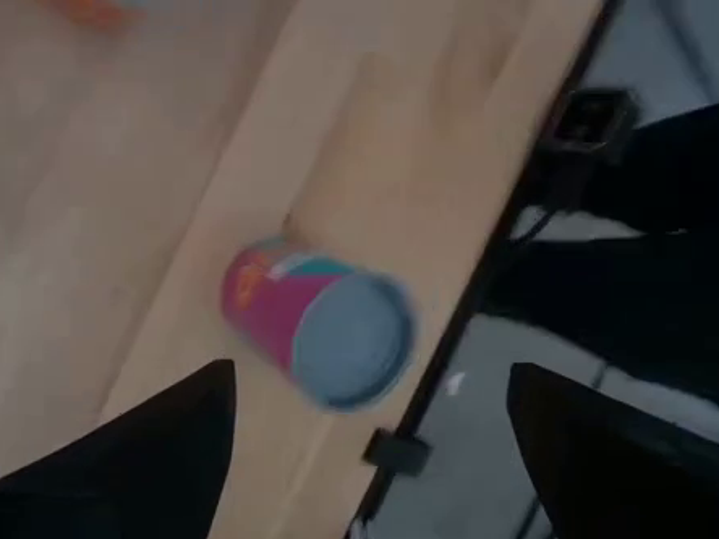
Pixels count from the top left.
- L/R of the lone can w.r.t. gripper: Left.
- remaining end effector advance to the lone can: 103mm.
